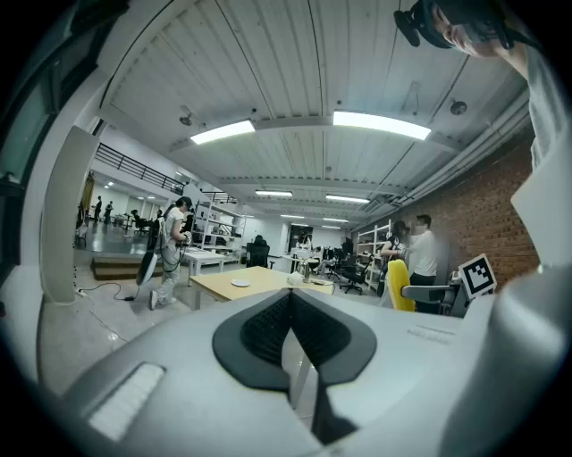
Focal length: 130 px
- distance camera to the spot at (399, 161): 1974 mm
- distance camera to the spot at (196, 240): 3676 mm
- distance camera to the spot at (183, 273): 2562 mm
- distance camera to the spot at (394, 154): 1893 mm
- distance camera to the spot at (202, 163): 3150 mm
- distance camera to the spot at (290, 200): 5157 mm
